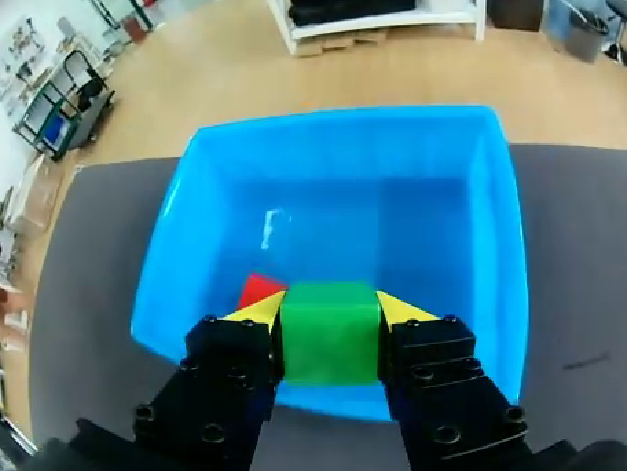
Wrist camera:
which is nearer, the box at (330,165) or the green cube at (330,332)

the green cube

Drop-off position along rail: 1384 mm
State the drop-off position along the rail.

1384 mm

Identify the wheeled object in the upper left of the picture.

It is a cart with a green frame.

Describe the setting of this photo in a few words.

A workshop or lab room

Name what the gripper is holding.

A green cube

